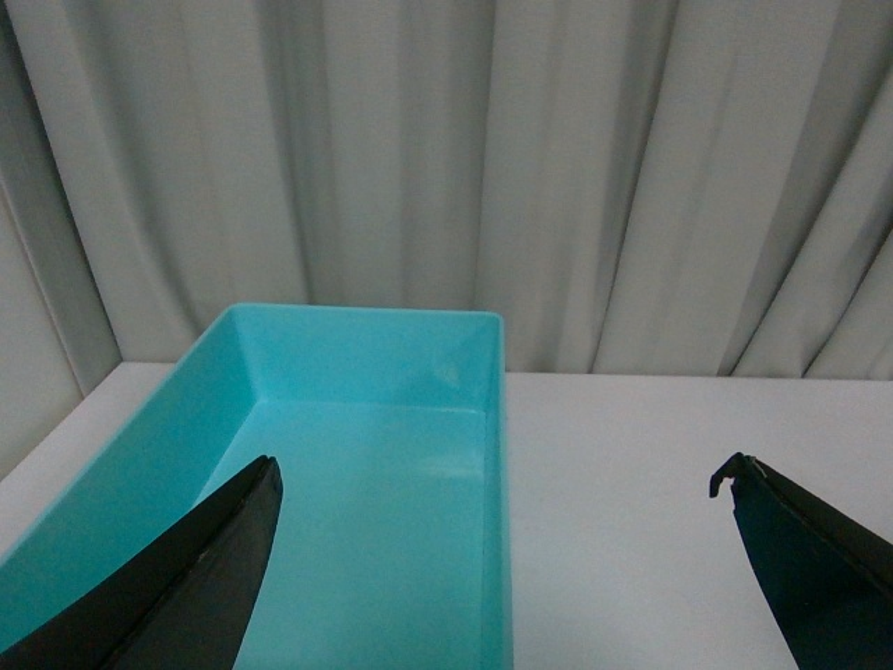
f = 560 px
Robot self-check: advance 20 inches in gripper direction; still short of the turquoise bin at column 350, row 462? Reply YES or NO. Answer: NO
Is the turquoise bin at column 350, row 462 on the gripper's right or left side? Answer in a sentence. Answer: To line up with the turquoise bin at column 350, row 462, the gripper must shift left.
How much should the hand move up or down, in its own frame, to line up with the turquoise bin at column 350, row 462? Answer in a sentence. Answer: The up/down offset of the turquoise bin at column 350, row 462 from the tool axis, in the gripper's frame, is 9.7 inches down.
